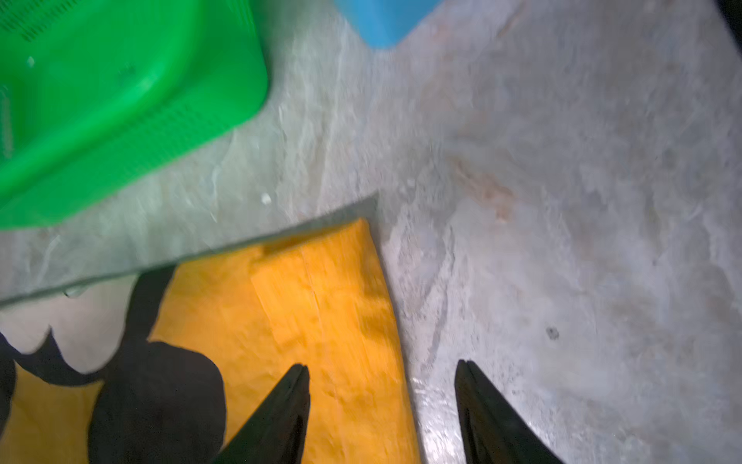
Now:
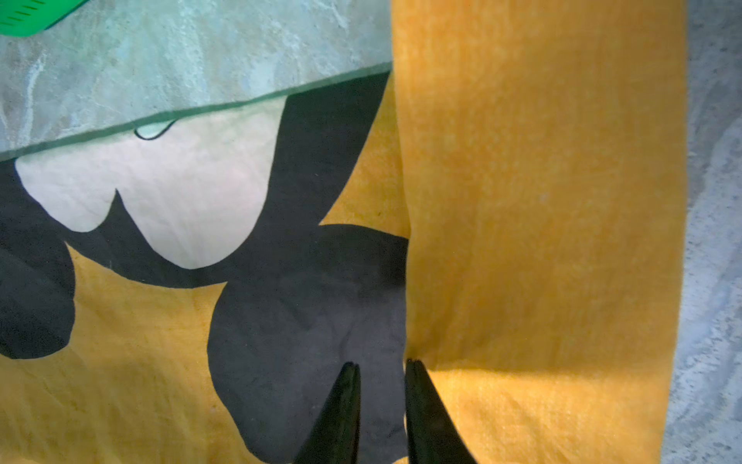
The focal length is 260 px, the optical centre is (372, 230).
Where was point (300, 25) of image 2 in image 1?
[195, 219]
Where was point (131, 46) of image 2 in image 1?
[111, 228]
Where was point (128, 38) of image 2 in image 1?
[110, 224]
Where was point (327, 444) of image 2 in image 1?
on the gripper
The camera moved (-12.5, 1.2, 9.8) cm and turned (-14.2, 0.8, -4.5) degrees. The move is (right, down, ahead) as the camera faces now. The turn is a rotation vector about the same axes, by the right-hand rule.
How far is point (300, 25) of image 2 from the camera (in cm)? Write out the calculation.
In image 1: (195, 219)
Lens distortion: small, but non-square pixels can throw off triangulation
Estimated depth ≈ 12.3 cm
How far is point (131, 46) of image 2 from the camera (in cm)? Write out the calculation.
In image 1: (111, 228)
Lens distortion: small, but non-square pixels can throw off triangulation
Estimated depth ≈ 14.9 cm
